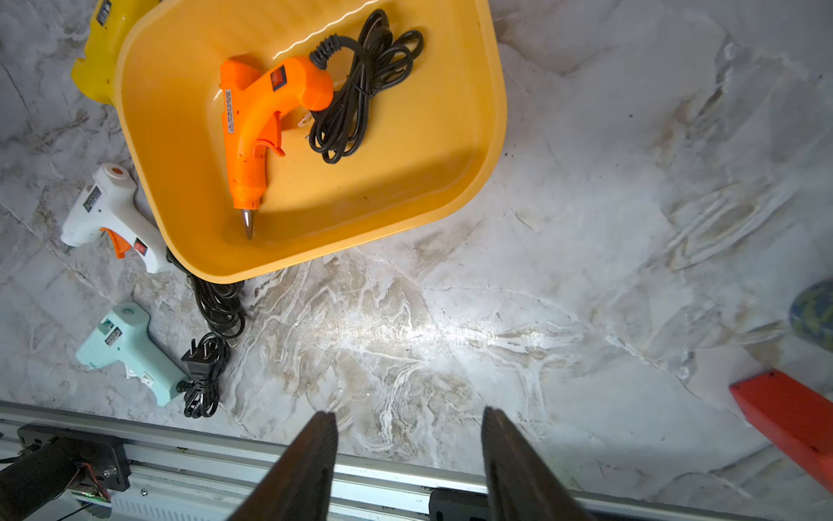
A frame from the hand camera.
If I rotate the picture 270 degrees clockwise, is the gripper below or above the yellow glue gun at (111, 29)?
above
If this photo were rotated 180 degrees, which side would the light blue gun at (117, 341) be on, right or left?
right
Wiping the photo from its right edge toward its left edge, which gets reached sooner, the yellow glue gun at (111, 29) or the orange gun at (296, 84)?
the orange gun
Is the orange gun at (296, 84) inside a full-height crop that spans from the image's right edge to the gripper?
no
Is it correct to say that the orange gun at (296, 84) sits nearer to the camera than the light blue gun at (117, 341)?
yes
